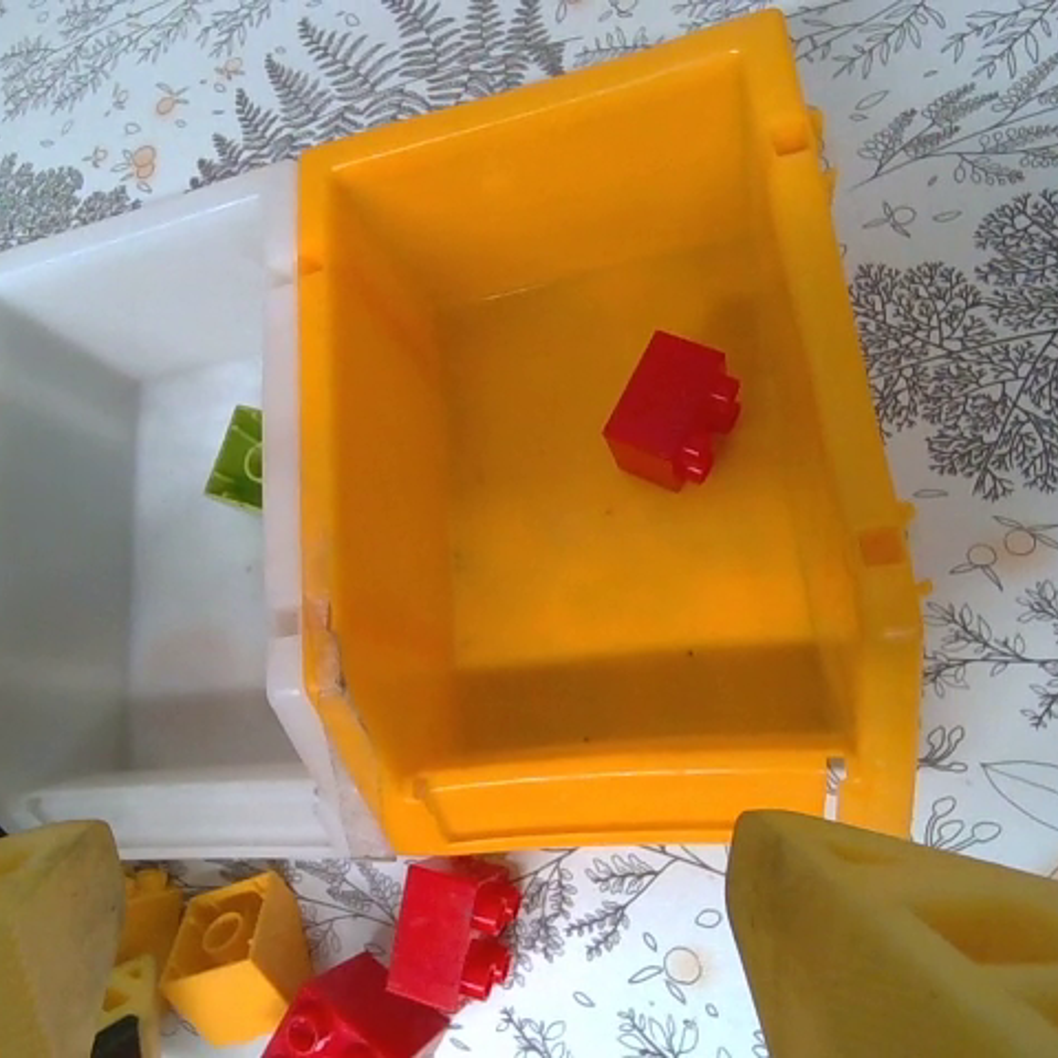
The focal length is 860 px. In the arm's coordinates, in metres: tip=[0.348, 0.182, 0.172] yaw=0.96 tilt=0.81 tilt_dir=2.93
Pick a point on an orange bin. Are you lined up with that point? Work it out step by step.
Orange bin: at (563, 651)
Going straight down, the gripper lands at: (612, 816)
Error right in the picture: about -0.017 m
Error up in the picture: about 0.043 m
Picture right, in the arm's axes = (cos(yaw), sin(yaw)) = (cos(0.96), sin(0.96)) = (0.574, 0.819)
Picture up, in the arm's axes = (-sin(yaw), cos(yaw)) = (-0.819, 0.574)
Move = error right * picture right + error up * picture up = -0.017 * (0.574, 0.819) + 0.043 * (-0.819, 0.574) = (-0.045, 0.011) m
Target = tip + move = (0.348, 0.182) + (-0.045, 0.011) = (0.303, 0.193) m
Length of the move = sqrt((-0.045)^2 + 0.011^2) = 0.046 m
Lined up (within 0.02 m)? 0.046 >= 0.02, so no
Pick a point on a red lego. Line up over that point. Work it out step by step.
Red lego: at (679, 402)
Going straight down, the gripper lands at: (612, 816)
Error right in the picture: about 0.025 m
Error up in the picture: about 0.100 m
Picture right, in the arm's axes = (cos(yaw), sin(yaw)) = (cos(0.96), sin(0.96)) = (0.574, 0.819)
Picture up, in the arm's axes = (-sin(yaw), cos(yaw)) = (-0.819, 0.574)
Move = error right * picture right + error up * picture up = 0.025 * (0.574, 0.819) + 0.100 * (-0.819, 0.574) = (-0.068, 0.078) m
Target = tip + move = (0.348, 0.182) + (-0.068, 0.078) = (0.280, 0.260) m
Length of the move = sqrt((-0.068)^2 + 0.078^2) = 0.103 m
Lined up before moving (within 0.02 m)? 0.103 >= 0.02, so no
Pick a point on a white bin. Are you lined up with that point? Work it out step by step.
White bin: at (106, 611)
Going straight down, the gripper lands at: (612, 816)
Error right in the picture: about -0.170 m
Error up in the picture: about 0.067 m
Picture right, in the arm's axes = (cos(yaw), sin(yaw)) = (cos(0.96), sin(0.96)) = (0.574, 0.819)
Picture up, in the arm's axes = (-sin(yaw), cos(yaw)) = (-0.819, 0.574)
Move = error right * picture right + error up * picture up = -0.170 * (0.574, 0.819) + 0.067 * (-0.819, 0.574) = (-0.152, -0.101) m
Target = tip + move = (0.348, 0.182) + (-0.152, -0.101) = (0.196, 0.081) m
Length of the move = sqrt((-0.152)^2 + (-0.101)^2) = 0.182 m
Lined up (within 0.02 m)? 0.182 >= 0.02, so no
